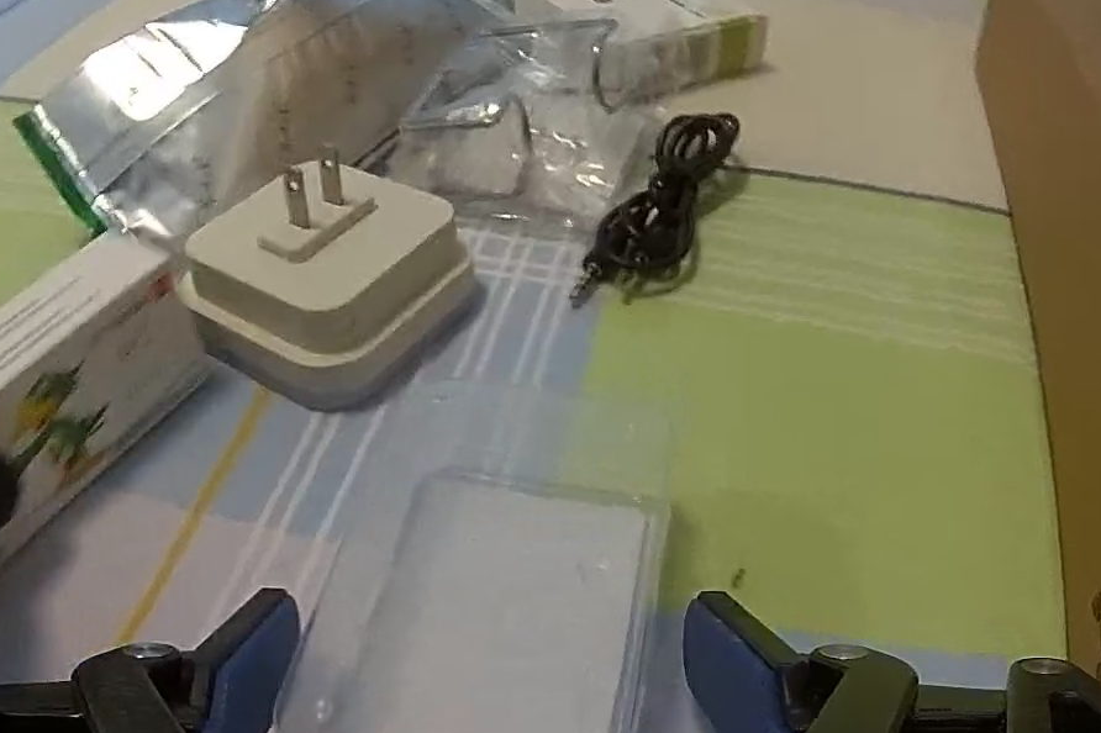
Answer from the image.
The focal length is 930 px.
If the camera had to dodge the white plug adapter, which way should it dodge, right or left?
right

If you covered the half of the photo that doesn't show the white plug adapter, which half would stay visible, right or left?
left

